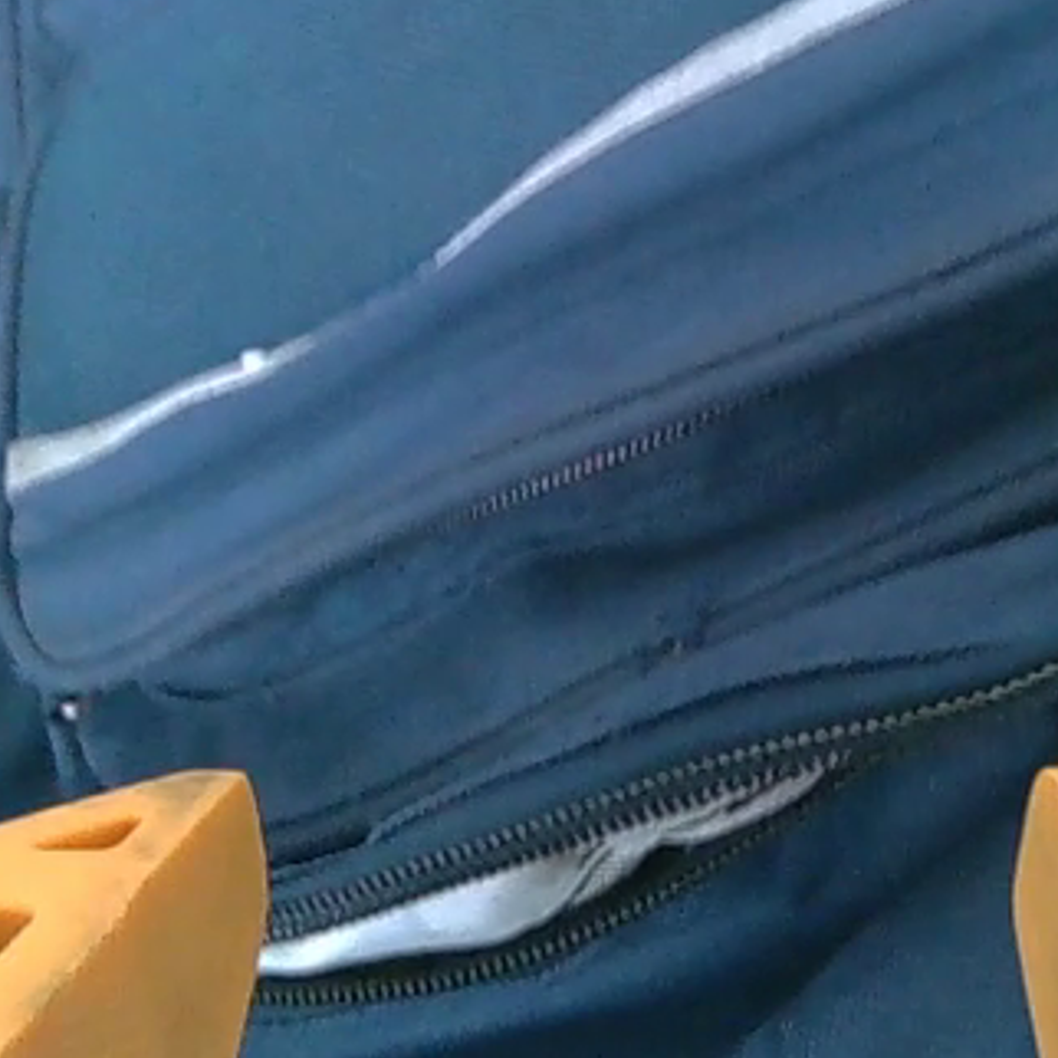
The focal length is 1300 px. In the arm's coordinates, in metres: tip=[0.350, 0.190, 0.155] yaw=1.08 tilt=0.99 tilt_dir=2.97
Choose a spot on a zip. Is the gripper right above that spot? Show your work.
Zip: pixel (849, 744)
Going straight down, the gripper lands at: (832, 874)
Gap right in the picture ≈ 0.006 m
Gap up in the picture ≈ 0.011 m
Picture right, in the arm's axes = (cos(yaw), sin(yaw)) = (cos(1.08), sin(1.08)) = (0.471, 0.882)
Picture up, in the arm's axes = (-sin(yaw), cos(yaw)) = (-0.882, 0.471)
Move = gap right · picture right + gap up · picture up = 0.006 · (0.471, 0.882) + 0.011 · (-0.882, 0.471) = (-0.007, 0.010) m
Target = tip + move = (0.350, 0.190) + (-0.007, 0.010) = (0.343, 0.200) m
Length of the move = √((-0.007)² + 0.010²) = 0.012 m
Lined up (within 0.02 m)? 0.012 < 0.02, so yes
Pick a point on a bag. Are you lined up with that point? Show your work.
Bag: pixel (688, 179)
Going straight down, the gripper lands at: (832, 874)
Gap right in the picture ≈ -0.015 m
Gap up in the picture ≈ 0.087 m
Picture right, in the arm's axes = (cos(yaw), sin(yaw)) = (cos(1.08), sin(1.08)) = (0.471, 0.882)
Picture up, in the arm's axes = (-sin(yaw), cos(yaw)) = (-0.882, 0.471)
Move = gap right · picture right + gap up · picture up = -0.015 · (0.471, 0.882) + 0.087 · (-0.882, 0.471) = (-0.084, 0.028) m
Target = tip + move = (0.350, 0.190) + (-0.084, 0.028) = (0.266, 0.218) m
Length of the move = √((-0.084)² + 0.028²) = 0.089 m
Lined up (within 0.02 m)? 0.089 ≥ 0.02, so no
